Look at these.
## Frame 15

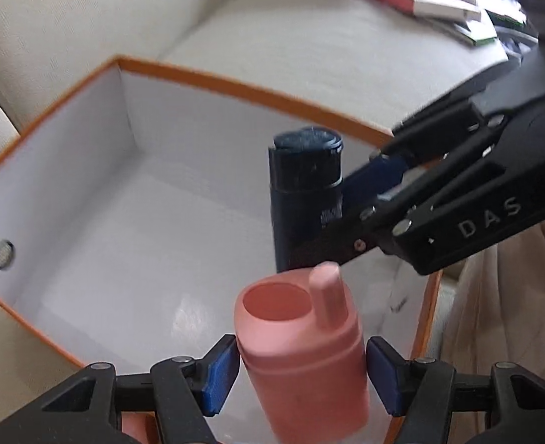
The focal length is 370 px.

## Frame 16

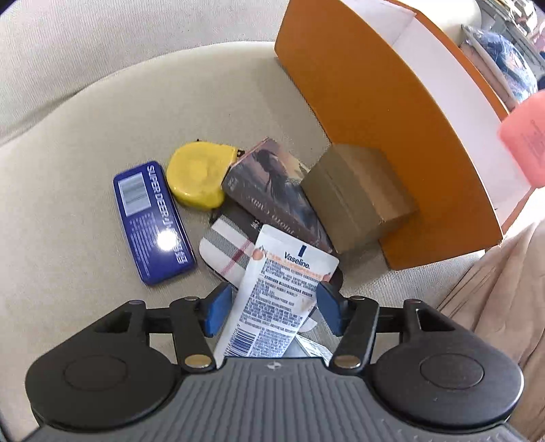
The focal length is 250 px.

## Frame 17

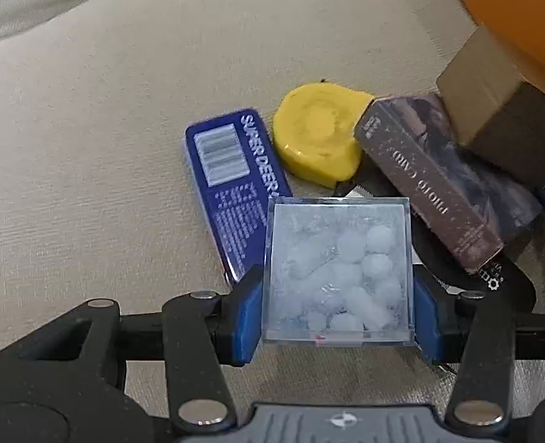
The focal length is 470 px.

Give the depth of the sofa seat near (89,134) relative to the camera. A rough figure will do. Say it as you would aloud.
Two hundred fifty-six millimetres
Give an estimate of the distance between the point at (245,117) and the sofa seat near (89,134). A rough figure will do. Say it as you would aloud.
Ninety-six millimetres
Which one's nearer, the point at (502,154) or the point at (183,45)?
The point at (502,154)
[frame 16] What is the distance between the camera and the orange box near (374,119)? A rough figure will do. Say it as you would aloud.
One hundred sixty-nine millimetres
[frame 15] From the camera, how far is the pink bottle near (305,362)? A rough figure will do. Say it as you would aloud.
One hundred eleven millimetres
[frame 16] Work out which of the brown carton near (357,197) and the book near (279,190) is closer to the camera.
The brown carton
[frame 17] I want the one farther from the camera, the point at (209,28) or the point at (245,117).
The point at (209,28)
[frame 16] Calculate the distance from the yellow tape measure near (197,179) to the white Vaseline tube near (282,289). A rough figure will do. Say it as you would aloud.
Ninety-nine millimetres
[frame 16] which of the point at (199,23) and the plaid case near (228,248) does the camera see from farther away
The point at (199,23)
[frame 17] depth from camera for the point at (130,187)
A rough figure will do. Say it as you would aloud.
Two hundred forty millimetres
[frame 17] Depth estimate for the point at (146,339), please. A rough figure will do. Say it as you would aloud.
Ninety-seven millimetres
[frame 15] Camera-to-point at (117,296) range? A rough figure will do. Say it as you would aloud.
Two hundred eighty-two millimetres
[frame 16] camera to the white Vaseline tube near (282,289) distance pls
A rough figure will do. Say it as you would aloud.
One hundred thirty-eight millimetres
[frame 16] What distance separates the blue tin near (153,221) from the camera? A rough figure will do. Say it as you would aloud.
One hundred sixty-two millimetres
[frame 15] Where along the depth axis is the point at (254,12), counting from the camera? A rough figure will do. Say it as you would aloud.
Six hundred twelve millimetres
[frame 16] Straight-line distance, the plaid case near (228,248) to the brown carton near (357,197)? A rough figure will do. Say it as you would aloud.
Ninety-two millimetres
